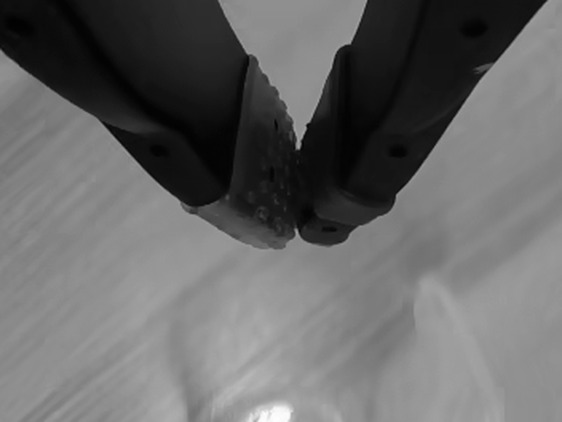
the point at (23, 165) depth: 22.2 centimetres.
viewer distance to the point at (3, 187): 22.3 centimetres.
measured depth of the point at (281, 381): 25.1 centimetres.
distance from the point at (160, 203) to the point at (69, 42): 16.3 centimetres.
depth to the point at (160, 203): 22.9 centimetres.
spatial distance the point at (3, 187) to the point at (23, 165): 1.0 centimetres.
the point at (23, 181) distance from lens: 22.3 centimetres.
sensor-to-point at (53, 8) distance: 6.4 centimetres.
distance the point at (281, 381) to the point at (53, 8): 20.8 centimetres.
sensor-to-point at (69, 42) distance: 6.8 centimetres.
